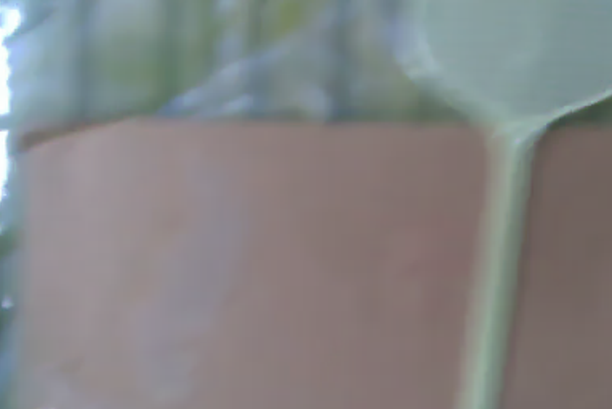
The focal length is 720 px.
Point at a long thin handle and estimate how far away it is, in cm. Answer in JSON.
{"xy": [511, 145], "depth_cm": 29.9}
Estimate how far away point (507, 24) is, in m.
0.299
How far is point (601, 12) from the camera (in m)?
0.298
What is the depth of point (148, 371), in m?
0.306
